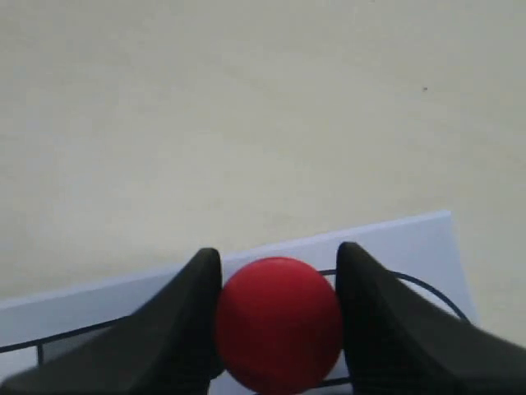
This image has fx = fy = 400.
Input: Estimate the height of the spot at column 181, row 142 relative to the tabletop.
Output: roughly 0.0 cm
